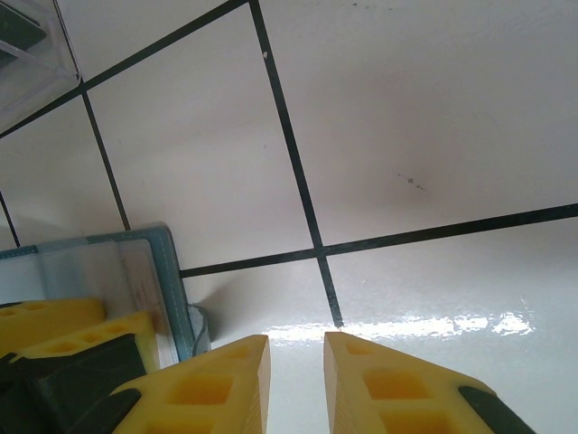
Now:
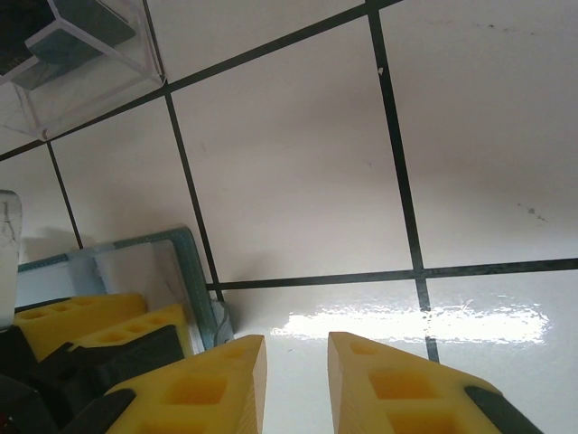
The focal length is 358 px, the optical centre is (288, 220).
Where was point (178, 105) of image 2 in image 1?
[94, 103]
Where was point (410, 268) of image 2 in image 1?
[311, 246]
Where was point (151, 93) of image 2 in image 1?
[69, 93]
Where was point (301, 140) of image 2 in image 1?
[203, 128]
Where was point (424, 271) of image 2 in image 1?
[323, 249]
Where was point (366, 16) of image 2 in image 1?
[247, 3]
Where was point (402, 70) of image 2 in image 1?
[283, 52]
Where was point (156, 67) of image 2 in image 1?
[71, 66]
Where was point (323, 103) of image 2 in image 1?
[219, 90]
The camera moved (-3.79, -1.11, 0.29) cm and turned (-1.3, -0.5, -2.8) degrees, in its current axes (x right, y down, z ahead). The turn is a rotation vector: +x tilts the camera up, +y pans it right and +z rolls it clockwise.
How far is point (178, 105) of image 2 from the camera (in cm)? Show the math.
Match in image 1: (94, 103)
Lens distortion: small
Corrected for the turn = (94, 103) rotated by (1.3, 0.5, 2.8) degrees = (103, 85)
Parallax in x = 103 − 178 = -75 px
Pixels from centre = 103 − 288 = -185 px
Depth = (focal length × move right − pixels from centre × move ahead) ÷ parallax = (358 × (-3.79) − (-185) × 0.29) ÷ (-75) = (-1356.82 − (-53.65)) ÷ (-75) = -1303.17 ÷ (-75) = 17.4 cm
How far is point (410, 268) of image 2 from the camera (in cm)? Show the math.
Match in image 1: (311, 246)
Lens distortion: small
Corrected for the turn = (311, 246) rotated by (1.3, 0.5, 2.8) degrees = (313, 239)
Parallax in x = 313 − 410 = -97 px
Pixels from centre = 313 − 288 = 25 px
Depth = (focal length × move right − pixels from centre × move ahead) ÷ parallax = (358 × (-3.79) − 25 × 0.29) ÷ (-97) = (-1356.82 − 7.25) ÷ (-97) = -1364.07 ÷ (-97) = 14.1 cm
